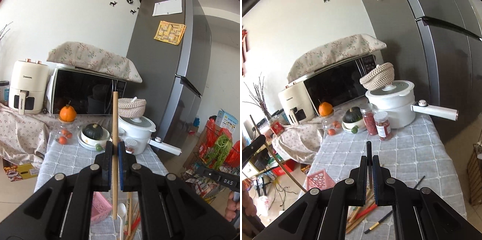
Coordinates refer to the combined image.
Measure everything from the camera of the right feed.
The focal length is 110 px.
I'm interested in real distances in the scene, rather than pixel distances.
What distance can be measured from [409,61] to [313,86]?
1.920ft

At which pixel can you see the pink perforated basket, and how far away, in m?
(319, 180), 0.329 m

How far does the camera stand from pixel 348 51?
0.557 m

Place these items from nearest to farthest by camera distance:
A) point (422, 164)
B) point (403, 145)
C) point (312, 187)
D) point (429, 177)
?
1. point (429, 177)
2. point (312, 187)
3. point (422, 164)
4. point (403, 145)

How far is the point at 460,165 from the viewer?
0.473m

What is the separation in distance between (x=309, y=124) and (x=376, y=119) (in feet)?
1.645

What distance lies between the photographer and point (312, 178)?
1.043 feet

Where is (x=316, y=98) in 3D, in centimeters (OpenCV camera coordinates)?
(-28.3, -13.3, 65.3)

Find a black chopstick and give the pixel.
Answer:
(369, 147)

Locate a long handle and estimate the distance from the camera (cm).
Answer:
(438, 111), 37.1 cm

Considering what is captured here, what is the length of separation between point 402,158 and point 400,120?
0.179 m

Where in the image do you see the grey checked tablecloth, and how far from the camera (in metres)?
[416, 147], 0.393 metres

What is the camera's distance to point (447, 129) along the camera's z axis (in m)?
0.591

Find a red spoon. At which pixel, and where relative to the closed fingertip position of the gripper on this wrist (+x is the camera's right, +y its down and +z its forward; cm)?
[368, 210], offset (0.2, 20.8, 12.2)

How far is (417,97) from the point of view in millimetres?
656

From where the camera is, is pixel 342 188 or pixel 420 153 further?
pixel 420 153

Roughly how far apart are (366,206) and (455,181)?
0.938ft

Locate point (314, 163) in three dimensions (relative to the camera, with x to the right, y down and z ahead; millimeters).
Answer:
(-240, 208, 502)

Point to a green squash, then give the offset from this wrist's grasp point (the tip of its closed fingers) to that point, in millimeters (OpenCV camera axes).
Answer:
[352,118], offset (-60, -56, 458)

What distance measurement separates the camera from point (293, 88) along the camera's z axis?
64.2 cm

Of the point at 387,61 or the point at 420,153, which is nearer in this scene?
the point at 420,153

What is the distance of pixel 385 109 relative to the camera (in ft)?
1.540

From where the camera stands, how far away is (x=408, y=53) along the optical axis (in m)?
0.544
